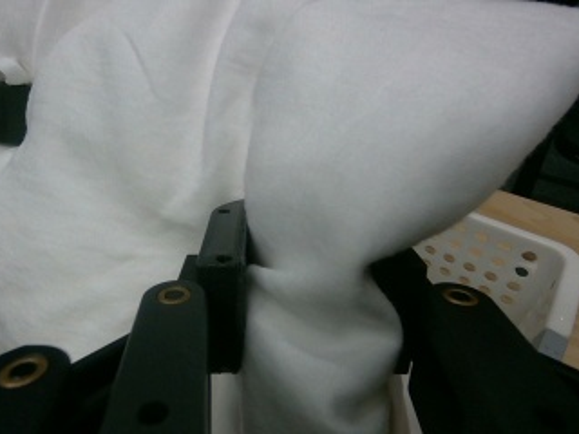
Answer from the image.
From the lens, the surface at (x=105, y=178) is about 5.3 in away.
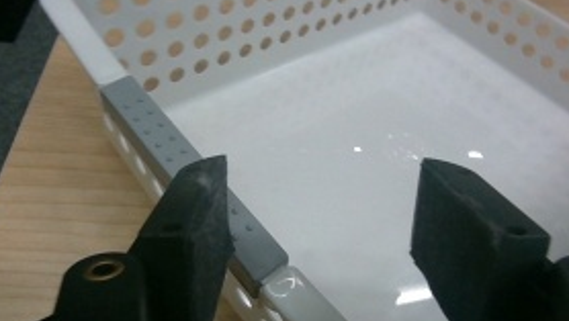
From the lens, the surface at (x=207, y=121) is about 9.7 in away.
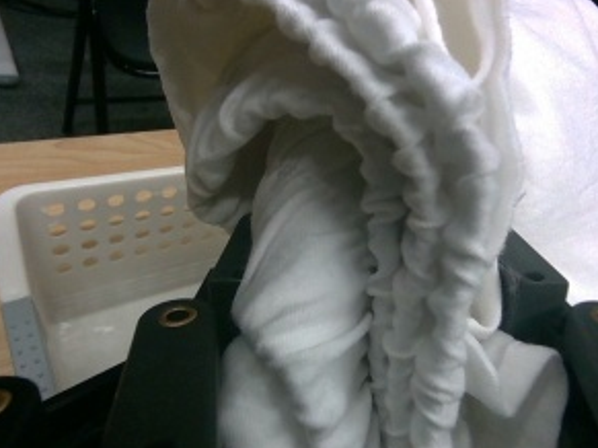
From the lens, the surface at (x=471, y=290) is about 2.3 in away.
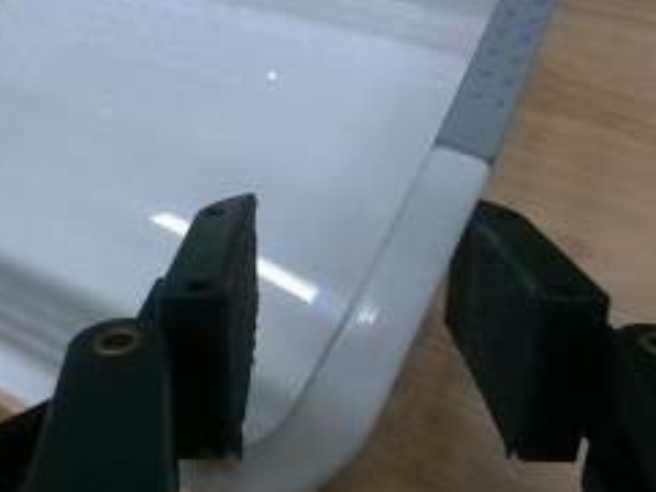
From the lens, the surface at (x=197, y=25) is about 9.7 in away.
